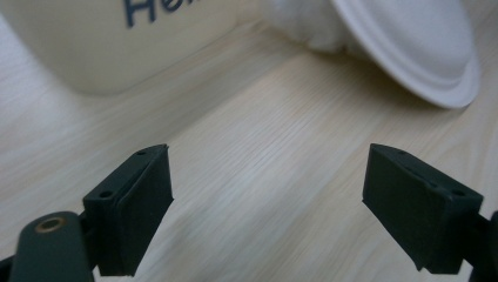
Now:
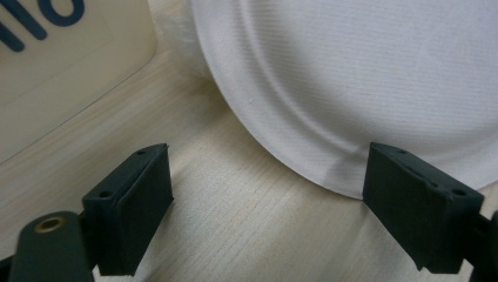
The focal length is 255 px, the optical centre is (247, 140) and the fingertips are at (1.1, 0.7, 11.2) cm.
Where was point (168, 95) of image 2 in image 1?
[248, 48]
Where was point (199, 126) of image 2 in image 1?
[268, 67]
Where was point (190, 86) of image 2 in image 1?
[266, 42]
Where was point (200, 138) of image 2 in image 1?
[266, 77]
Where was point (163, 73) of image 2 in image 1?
[246, 34]
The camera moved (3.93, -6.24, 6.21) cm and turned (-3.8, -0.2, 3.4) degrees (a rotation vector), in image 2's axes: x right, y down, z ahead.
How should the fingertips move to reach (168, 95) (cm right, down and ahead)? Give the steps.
Match in image 1: (248, 48)
Lens distortion: small
With the camera's turn undone = (248, 48) rotated by (3.8, 0.2, -3.4) degrees = (243, 28)
Parallax in x = 243 - 168 = 75 px
Pixels from centre = 243 - 247 = -4 px
Depth = (focal length · move right - pixels from centre · move ahead) / parallax = (255 · 3.93 - (-4) · 6.21) / 75 = (1002.15 - (-24.84)) / 75 = 1026.99 / 75 = 13.7 cm
Right of the camera = (x - centre x) · depth / focal length = (168 - 247) · 13.7 / 255 = -4.2 cm
Down from the camera = (y - centre y) · depth / focal length = (95 - 140) · 13.7 / 255 = -2.4 cm
Offset = (right, down, depth) - fingertips = (-4.2, -2.4, 13.7) - (1.1, 0.7, 11.2) = (-5.3, -3.1, 2.5) cm
Between the fingers? no
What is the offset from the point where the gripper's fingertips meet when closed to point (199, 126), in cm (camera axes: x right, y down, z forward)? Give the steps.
Match in image 1: (268, 67)
Lens distortion: small
With the camera's turn undone = (268, 67) rotated by (3.8, 0.2, -3.4) degrees = (264, 47)
Parallax in y = 47 - 126 = -79 px
Pixels from centre = 47 - 140 = -93 px
Depth = (focal length · move down - pixels from centre · move ahead) / parallax = (255 · (-6.24) - (-93) · 6.21) / (-79) = (-1591.2 - (-577.53)) / (-79) = -1013.67 / (-79) = 12.8 cm
Right of the camera = (x - centre x) · depth / focal length = (199 - 247) · 12.8 / 255 = -2.4 cm
Down from the camera = (y - centre y) · depth / focal length = (126 - 140) · 12.8 / 255 = -0.7 cm
Offset = (right, down, depth) - fingertips = (-2.4, -0.7, 12.8) - (1.1, 0.7, 11.2) = (-3.5, -1.4, 1.6) cm
Between the fingers? no
